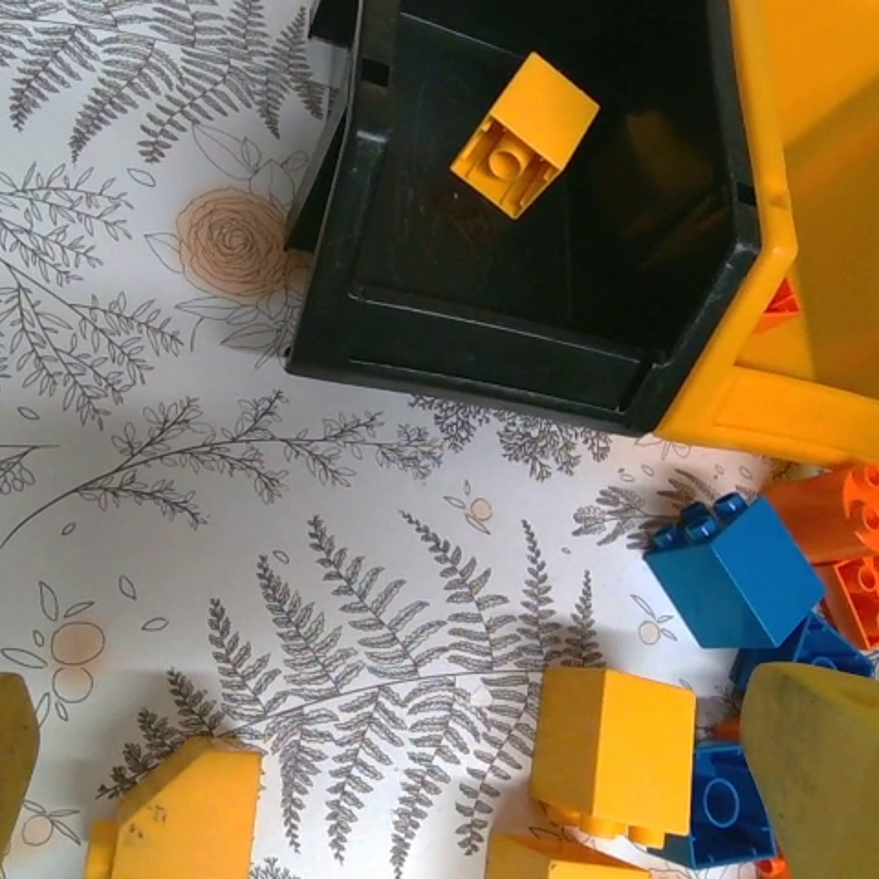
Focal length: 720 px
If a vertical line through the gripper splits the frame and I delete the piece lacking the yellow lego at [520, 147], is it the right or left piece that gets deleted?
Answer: left
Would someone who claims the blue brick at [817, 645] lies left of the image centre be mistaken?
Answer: yes
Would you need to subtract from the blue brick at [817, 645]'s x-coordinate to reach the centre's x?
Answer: yes
